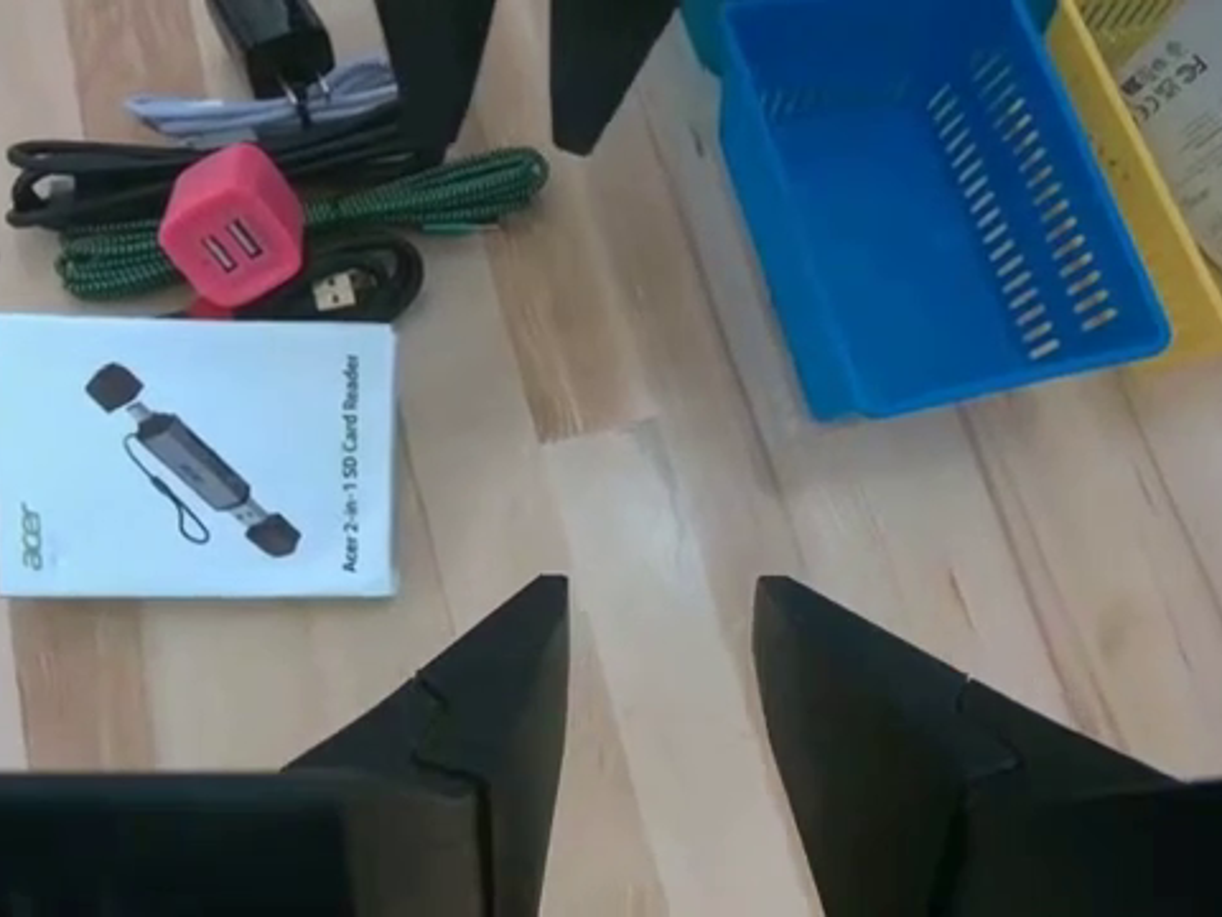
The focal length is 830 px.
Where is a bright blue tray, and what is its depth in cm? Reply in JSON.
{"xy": [940, 177], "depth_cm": 33.7}
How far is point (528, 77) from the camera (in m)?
0.332
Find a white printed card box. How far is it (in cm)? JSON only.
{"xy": [187, 459], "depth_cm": 24.8}
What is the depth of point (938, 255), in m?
0.327
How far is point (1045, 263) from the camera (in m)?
0.301
